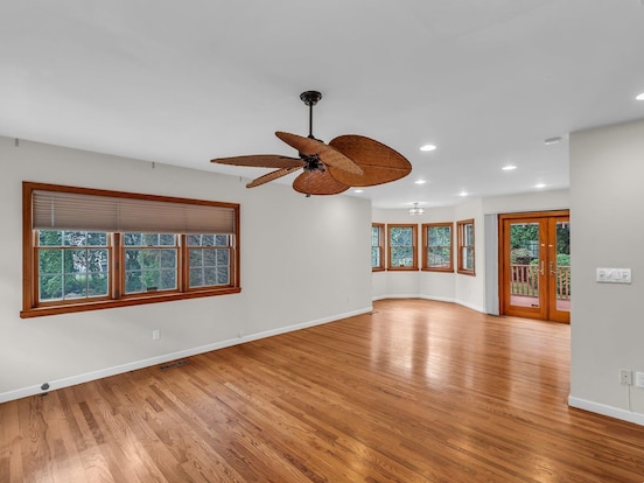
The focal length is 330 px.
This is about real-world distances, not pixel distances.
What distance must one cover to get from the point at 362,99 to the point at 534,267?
608 cm

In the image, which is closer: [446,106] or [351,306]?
[446,106]

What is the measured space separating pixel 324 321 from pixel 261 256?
1.95 meters

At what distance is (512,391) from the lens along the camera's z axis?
3.37 meters

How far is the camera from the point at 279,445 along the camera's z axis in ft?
7.96

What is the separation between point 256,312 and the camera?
5132mm

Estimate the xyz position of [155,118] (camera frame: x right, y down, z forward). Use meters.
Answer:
(-1.38, -1.02, 2.65)

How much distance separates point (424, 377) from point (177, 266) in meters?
3.38

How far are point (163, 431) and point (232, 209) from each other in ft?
9.88

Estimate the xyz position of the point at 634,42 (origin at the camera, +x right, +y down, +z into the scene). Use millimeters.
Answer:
(1597, -1022, 1735)

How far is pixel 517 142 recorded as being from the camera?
134 inches

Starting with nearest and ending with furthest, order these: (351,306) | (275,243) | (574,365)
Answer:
(574,365)
(275,243)
(351,306)

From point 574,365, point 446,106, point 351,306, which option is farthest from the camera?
point 351,306

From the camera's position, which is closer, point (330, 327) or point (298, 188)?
point (298, 188)

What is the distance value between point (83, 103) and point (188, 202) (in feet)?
6.69

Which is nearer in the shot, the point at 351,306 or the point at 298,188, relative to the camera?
the point at 298,188

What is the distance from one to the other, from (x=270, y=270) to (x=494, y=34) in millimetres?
4332

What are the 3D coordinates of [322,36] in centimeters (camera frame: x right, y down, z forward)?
(0, -102, 163)

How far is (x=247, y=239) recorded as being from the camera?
503 cm

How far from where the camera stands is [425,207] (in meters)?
8.82

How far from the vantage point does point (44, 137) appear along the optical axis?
3.05 m

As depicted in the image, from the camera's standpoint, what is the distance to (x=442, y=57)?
6.03 ft

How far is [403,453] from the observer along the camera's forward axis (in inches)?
92.6
